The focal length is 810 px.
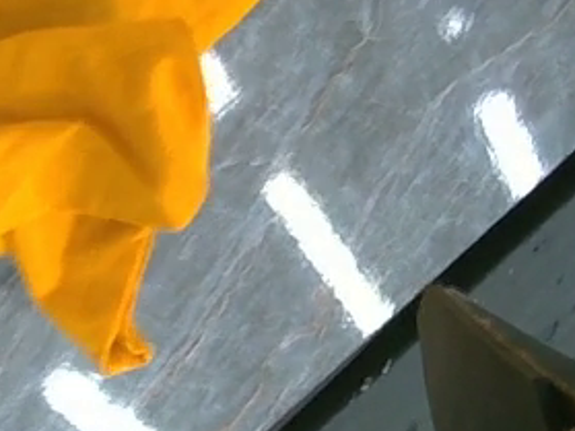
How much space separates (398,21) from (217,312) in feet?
0.39

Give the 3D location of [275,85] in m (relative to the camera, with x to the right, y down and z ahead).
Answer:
(-0.005, -0.042, 0.264)

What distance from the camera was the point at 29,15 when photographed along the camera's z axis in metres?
0.21

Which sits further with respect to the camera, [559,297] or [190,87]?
[559,297]

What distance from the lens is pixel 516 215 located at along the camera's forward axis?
362 mm

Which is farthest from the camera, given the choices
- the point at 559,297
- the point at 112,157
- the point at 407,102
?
the point at 559,297

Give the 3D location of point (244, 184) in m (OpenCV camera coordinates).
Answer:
(-0.015, -0.010, 0.274)

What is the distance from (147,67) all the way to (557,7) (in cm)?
19.5

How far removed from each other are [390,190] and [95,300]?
134 mm

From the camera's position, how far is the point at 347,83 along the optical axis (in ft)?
0.92

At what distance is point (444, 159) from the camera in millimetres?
321

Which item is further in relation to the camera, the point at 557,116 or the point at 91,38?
the point at 557,116

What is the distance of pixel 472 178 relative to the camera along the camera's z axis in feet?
1.09

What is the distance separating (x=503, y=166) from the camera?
1.117 ft

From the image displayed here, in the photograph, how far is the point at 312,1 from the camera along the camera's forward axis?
258mm

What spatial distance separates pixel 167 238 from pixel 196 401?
0.07m

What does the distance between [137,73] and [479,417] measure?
109 mm

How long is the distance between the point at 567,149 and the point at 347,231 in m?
0.11

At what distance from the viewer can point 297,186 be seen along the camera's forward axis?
287mm

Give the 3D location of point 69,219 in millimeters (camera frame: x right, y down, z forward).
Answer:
(-59, 1, 215)

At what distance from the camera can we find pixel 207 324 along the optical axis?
292 millimetres

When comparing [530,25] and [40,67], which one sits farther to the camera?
[530,25]

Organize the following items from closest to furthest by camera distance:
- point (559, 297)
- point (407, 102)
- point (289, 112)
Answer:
1. point (289, 112)
2. point (407, 102)
3. point (559, 297)
